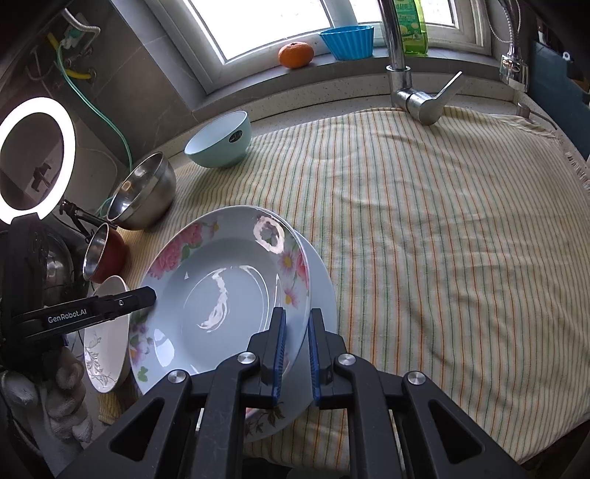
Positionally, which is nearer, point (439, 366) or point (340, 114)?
point (439, 366)

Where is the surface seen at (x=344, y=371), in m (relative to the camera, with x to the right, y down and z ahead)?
(0.017, 0.041, 0.072)

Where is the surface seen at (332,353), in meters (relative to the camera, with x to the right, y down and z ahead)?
(0.014, 0.039, 0.084)

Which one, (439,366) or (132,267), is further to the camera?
(132,267)

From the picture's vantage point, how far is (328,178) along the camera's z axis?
238 mm

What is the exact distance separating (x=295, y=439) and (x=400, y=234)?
19.0cm

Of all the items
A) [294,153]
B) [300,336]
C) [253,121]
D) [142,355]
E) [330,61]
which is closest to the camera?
[300,336]

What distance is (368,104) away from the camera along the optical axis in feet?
1.15

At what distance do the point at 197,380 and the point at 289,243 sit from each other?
0.10m

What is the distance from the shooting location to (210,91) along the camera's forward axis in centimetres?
46.9

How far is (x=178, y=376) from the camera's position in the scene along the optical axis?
0.06 metres

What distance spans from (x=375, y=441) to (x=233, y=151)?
325 millimetres

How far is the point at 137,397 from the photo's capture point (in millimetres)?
191

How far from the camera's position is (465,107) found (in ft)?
0.90

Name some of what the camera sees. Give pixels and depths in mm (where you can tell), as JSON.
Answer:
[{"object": "faucet", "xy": [402, 74], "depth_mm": 210}, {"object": "blue cup", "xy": [348, 42]}, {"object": "ring light", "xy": [37, 158]}]

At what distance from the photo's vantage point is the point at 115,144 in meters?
0.48

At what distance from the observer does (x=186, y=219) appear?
11.44 inches

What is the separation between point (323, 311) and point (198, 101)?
597 millimetres
